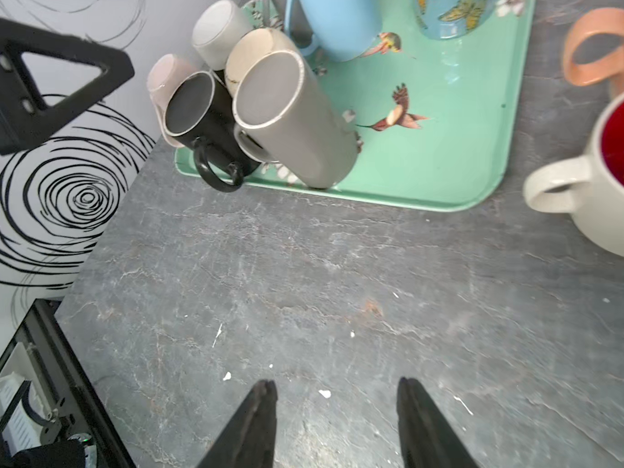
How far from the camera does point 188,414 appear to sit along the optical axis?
1.153 ft

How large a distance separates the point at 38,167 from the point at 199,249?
0.321 metres

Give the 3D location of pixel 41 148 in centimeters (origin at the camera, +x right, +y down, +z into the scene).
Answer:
(-42.2, -12.8, 51.0)

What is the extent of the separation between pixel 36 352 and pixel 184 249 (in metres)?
0.326

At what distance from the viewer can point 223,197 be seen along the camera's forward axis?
1.403ft

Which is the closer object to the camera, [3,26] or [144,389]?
[3,26]

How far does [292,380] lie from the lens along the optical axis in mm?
302

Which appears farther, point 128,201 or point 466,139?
point 128,201

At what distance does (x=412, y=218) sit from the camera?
0.940 feet

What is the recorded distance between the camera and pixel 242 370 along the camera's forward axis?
1.095ft

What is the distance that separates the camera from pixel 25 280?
1.840 ft

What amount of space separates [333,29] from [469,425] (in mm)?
388

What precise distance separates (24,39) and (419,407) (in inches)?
10.31

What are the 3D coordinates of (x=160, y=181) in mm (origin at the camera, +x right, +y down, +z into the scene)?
(-243, -81, 513)

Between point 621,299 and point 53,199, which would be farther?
point 53,199

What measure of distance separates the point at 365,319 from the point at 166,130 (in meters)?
0.290

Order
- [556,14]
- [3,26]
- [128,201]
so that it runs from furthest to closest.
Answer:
[128,201] > [556,14] > [3,26]

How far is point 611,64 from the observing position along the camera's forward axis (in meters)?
0.193

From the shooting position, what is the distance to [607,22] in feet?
0.562

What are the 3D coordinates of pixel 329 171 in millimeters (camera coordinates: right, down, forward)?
(19, -62, 316)

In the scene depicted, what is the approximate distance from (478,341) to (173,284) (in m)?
0.366

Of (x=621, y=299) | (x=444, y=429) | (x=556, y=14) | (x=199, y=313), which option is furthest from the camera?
(x=199, y=313)

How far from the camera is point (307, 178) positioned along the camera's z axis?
12.87 inches
